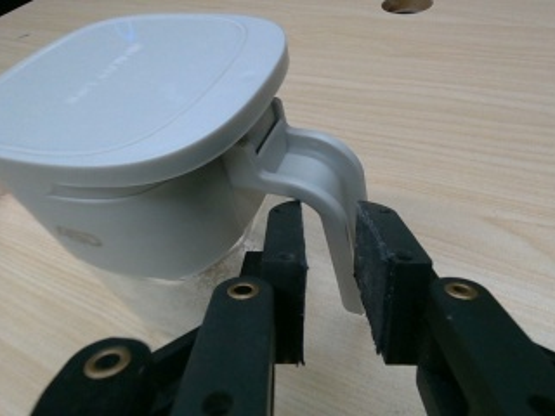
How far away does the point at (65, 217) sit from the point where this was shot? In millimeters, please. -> 100 millimeters
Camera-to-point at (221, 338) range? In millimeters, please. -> 58 millimeters
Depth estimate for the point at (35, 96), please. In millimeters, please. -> 108 millimeters
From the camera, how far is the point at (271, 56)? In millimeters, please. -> 105 millimeters
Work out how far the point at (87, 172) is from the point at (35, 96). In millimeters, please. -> 42 millimeters
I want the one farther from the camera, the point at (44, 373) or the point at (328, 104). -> the point at (328, 104)
